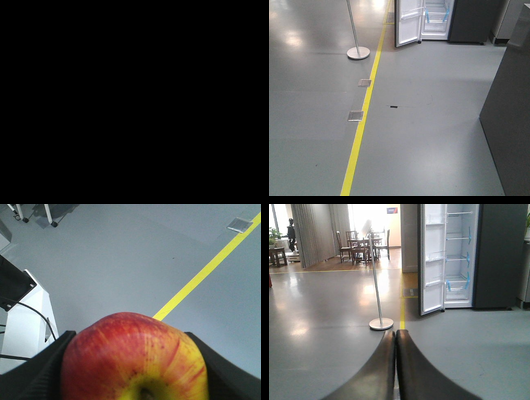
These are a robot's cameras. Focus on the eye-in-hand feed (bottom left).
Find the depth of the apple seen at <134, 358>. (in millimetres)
82 millimetres
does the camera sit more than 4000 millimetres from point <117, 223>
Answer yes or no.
no
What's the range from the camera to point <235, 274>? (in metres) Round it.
1.20 metres
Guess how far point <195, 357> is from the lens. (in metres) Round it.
0.09 metres
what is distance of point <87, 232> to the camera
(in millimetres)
1890 millimetres
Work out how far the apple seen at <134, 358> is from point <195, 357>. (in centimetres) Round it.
3 centimetres
